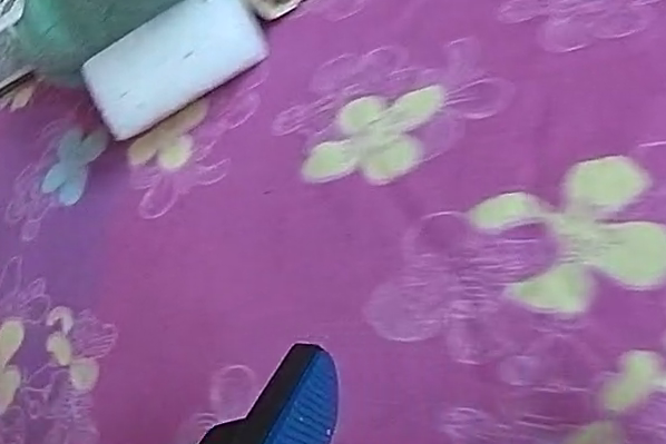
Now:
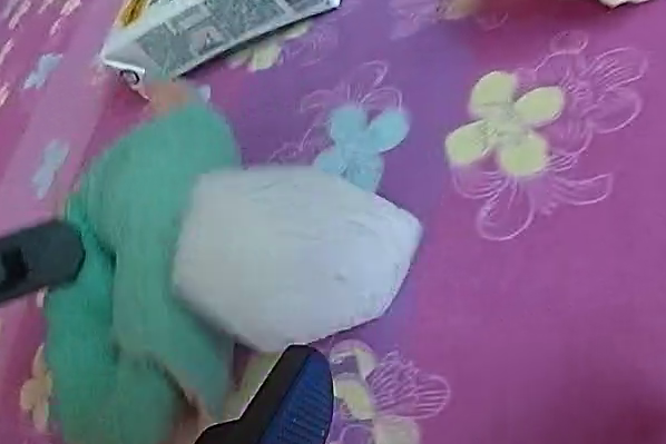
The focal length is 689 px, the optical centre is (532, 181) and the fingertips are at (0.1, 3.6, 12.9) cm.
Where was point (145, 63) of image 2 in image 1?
out of view
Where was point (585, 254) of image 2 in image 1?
[206, 221]
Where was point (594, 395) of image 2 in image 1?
[204, 323]
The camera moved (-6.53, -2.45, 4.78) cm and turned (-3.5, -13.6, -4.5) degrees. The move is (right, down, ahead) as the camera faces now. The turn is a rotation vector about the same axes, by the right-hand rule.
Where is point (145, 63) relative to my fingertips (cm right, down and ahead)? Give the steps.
In image 1: out of view, so can't triangulate
Estimated depth ≈ 27.3 cm
Right of the camera ≈ -17.5 cm
Down from the camera ≈ -5.3 cm
Offset = (right, down, depth) − fingertips = (-17.5, -5.3, 27.3) − (0.1, 3.6, 12.9) = (-17.6, -8.9, 14.4) cm
Between the fingers? no
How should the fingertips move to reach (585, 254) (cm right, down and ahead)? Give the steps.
In image 1: (206, 221)
Lens distortion: too large to triangulate
Estimated depth ≈ 16.8 cm
Right of the camera = (x − centre x) × depth ÷ focal length = (585 − 532) × 16.8 ÷ 689 = 1.3 cm
Down from the camera = (y − centre y) × depth ÷ focal length = (254 − 181) × 16.8 ÷ 689 = 1.8 cm
Offset = (right, down, depth) − fingertips = (1.3, 1.8, 16.8) − (0.1, 3.6, 12.9) = (1.2, -1.8, 3.9) cm
Between the fingers? no
